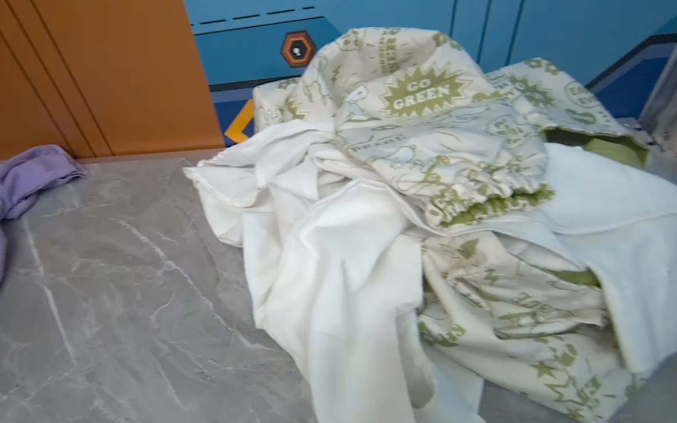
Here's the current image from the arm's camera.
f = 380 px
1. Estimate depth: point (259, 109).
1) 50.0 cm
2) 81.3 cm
1)
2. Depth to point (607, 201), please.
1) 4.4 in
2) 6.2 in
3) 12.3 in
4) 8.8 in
3)
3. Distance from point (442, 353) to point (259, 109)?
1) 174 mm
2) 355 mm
2)
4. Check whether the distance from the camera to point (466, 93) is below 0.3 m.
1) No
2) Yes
1)
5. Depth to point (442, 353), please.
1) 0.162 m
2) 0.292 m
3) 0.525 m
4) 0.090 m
2)
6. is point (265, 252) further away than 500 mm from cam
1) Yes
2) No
2)
